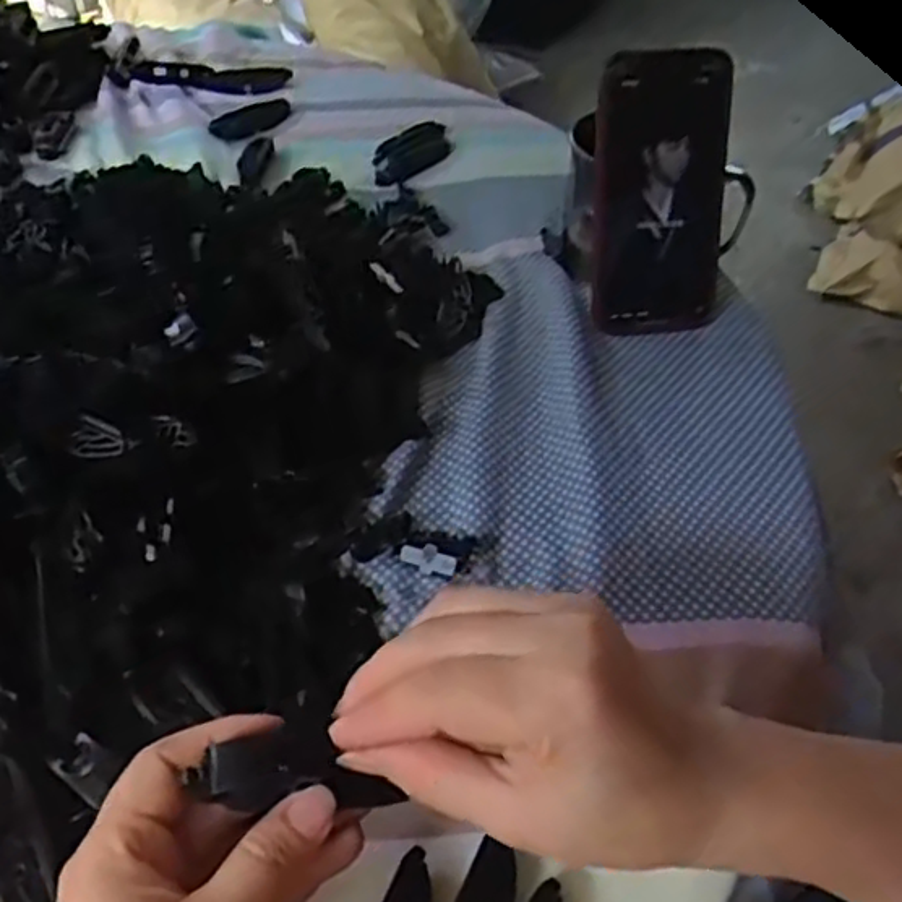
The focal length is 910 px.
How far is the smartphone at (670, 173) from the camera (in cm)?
52.4
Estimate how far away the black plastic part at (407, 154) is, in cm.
72.2
